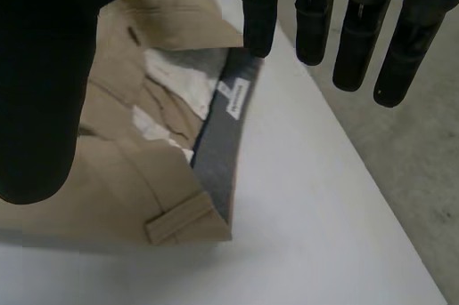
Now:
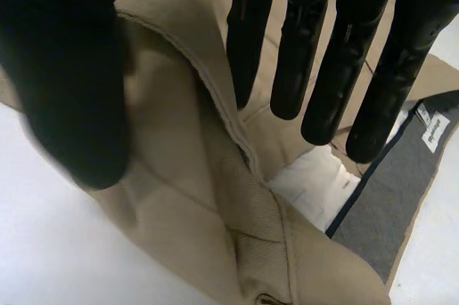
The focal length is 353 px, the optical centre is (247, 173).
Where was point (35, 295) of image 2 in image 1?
out of view
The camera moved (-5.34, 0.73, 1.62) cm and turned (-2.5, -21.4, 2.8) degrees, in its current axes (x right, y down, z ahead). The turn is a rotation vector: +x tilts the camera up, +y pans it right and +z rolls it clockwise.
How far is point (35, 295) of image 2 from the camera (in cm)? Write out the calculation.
In image 1: out of view, so can't triangulate
Depth by eye ≈ 14.2 cm
